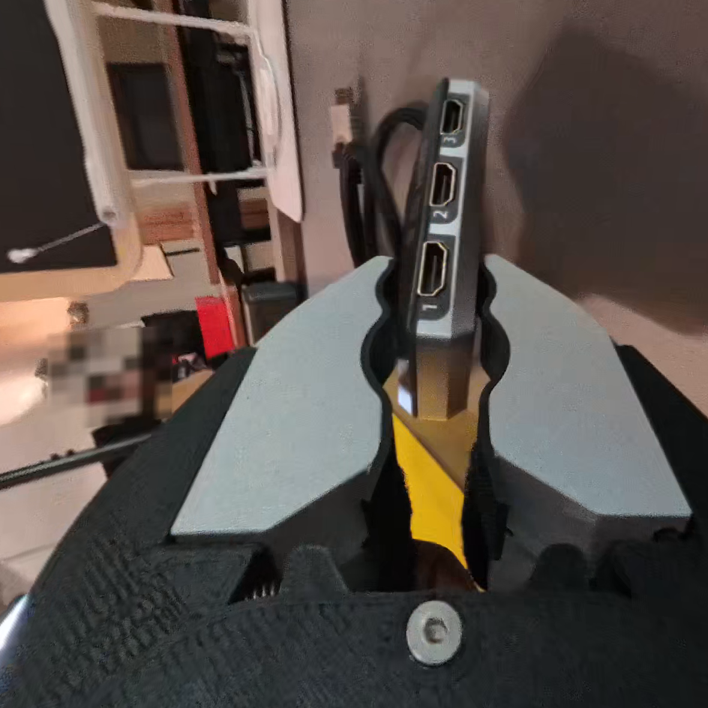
Give the depth of the slim dark-grey metal HDMI switch seen at <443, 223> relative to the camera. Measure in centimetres. A rough figure will do.
11 cm
how far past pixel <521, 626> is pixel <373, 12>, depth-wise
Measure in centimetres. A rough figure will do.
19 cm
What distance separates the slim dark-grey metal HDMI switch seen at <443, 223> from pixel <639, 675>, in centimetres? A rough figure will do.
9 cm
the depth at pixel <467, 516>, in centimetres? A rough figure will do.
21 cm
